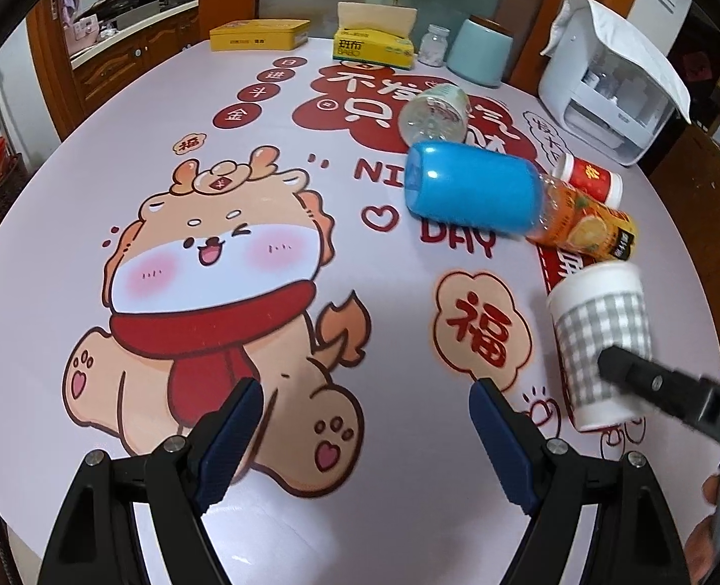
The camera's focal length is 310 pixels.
How much distance separates the camera from the red-and-white cup @ (590, 179)?
a: 10.1 inches b: 17.1 inches
a
What is the depth separation between the orange juice bottle @ (585, 221) and the tissue box @ (372, 48), the farther of the two?
a: 12.3 inches b: 21.0 inches c: 7.2 inches d: 4.2 inches
c
How far away from the viewer does the blue cup @ (470, 186) sit?
a: 34.0 inches b: 16.5 inches c: 8.0 inches
c
What's the range from the camera to pixel (283, 395)?
a: 14.7 inches b: 22.5 inches c: 9.6 inches d: 6.3 inches
d
Depth to pixel (465, 213), please.
a: 40.1 inches b: 18.5 inches c: 8.5 inches d: 3.9 inches
c
Depth check: which is nearer the camera, pixel (574, 378) or pixel (519, 474)?
a: pixel (574, 378) b: pixel (519, 474)
b
For pixel (457, 70) and pixel (510, 340), which is farther from the camera?
a: pixel (510, 340) b: pixel (457, 70)
b
Give the depth of pixel (361, 133) relative to the camera.
a: 21.0 inches b: 11.5 inches
b
